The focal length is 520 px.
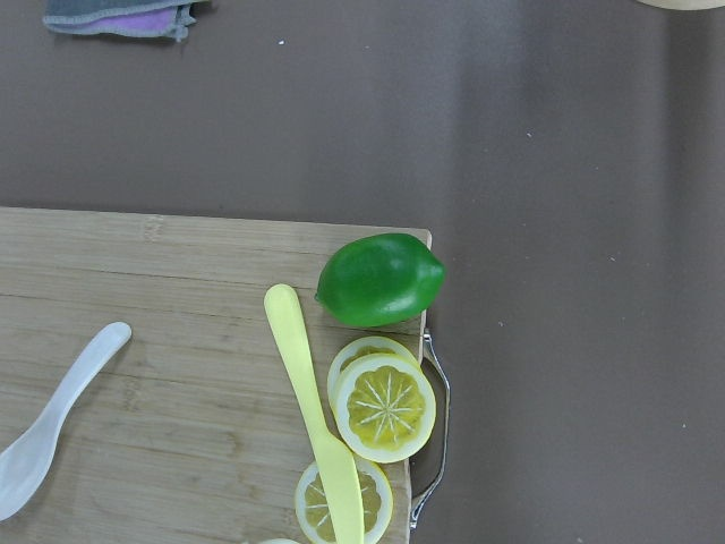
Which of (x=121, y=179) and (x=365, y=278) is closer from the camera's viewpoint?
(x=365, y=278)

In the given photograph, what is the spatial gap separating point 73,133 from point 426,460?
349 mm

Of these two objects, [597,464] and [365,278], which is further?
[597,464]

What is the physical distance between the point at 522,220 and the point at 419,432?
144mm

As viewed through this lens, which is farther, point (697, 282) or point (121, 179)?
point (121, 179)

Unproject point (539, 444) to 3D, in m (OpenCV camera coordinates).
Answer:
(0.105, 0.104, 0.311)

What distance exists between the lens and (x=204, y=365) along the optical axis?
343 mm

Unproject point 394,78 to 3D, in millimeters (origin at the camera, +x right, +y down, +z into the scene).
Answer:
(21, -129, 353)

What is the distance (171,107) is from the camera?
1.256ft

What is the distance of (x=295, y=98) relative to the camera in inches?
14.37

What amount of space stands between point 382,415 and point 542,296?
0.397 ft

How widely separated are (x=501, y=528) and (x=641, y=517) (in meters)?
0.079

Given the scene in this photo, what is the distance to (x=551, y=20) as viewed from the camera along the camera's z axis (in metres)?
0.338

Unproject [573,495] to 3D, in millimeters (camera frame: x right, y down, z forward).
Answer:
(122, 132, 305)

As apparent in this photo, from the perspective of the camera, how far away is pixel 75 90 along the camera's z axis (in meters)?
0.401

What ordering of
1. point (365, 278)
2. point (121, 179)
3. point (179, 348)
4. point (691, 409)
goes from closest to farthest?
point (365, 278) < point (691, 409) < point (179, 348) < point (121, 179)

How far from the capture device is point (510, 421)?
316 mm

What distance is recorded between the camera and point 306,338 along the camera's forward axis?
1.063ft

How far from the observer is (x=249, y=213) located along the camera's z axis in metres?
0.362

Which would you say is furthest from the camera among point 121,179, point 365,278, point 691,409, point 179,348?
point 121,179

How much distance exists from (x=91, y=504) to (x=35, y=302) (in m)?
0.145

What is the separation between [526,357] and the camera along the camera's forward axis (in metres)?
0.318

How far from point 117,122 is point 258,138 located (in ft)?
0.376
